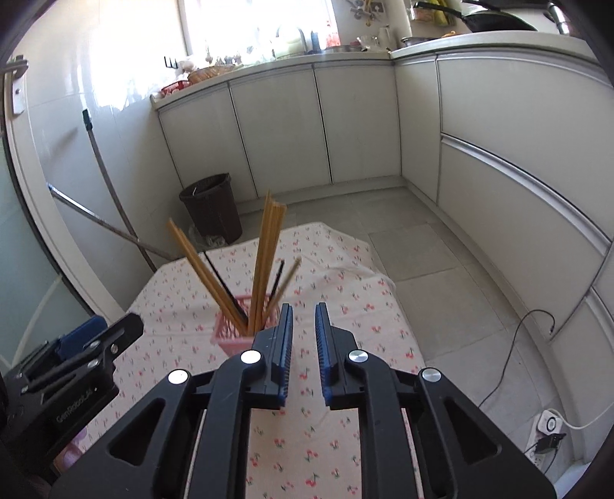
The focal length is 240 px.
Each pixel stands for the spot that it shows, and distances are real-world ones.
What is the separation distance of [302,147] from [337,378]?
1.172 metres

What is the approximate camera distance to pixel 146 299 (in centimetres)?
48.6

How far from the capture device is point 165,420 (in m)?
0.044

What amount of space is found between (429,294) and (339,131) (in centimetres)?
85.6

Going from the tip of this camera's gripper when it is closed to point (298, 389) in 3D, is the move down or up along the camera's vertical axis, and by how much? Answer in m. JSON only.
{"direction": "down", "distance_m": 0.147}

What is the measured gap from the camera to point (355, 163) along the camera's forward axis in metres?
1.164

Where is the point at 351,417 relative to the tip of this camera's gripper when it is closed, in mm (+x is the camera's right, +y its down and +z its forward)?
(59, 165, 109)

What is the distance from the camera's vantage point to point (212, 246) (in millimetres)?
994

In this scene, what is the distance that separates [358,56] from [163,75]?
1.076 meters

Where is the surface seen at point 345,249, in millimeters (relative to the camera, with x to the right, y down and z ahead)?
(98, -11, 536)

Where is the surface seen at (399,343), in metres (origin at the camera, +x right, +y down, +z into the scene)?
(0.141, 0.130, 0.307)

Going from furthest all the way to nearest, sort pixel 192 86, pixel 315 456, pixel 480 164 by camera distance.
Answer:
pixel 192 86 > pixel 480 164 > pixel 315 456

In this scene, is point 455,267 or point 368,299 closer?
point 368,299

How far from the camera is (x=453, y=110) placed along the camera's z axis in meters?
0.576

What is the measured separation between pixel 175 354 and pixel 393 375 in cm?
40.8

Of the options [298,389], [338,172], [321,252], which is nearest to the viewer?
[298,389]

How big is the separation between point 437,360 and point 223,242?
910 mm

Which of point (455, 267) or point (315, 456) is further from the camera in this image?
point (455, 267)

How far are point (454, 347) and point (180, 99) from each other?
58.18 inches

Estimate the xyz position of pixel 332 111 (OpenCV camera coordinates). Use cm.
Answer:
(14.5, -68.2, 98.6)

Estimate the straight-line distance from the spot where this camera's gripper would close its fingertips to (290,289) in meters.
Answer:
0.297

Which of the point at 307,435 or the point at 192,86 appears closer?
the point at 307,435

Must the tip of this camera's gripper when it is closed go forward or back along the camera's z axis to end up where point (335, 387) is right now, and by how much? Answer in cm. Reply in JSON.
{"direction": "back", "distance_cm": 6.3}

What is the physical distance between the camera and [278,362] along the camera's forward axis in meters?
0.077

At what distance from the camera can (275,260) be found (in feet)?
1.651

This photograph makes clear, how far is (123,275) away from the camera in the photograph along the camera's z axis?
2.117 feet

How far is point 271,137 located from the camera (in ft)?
3.442
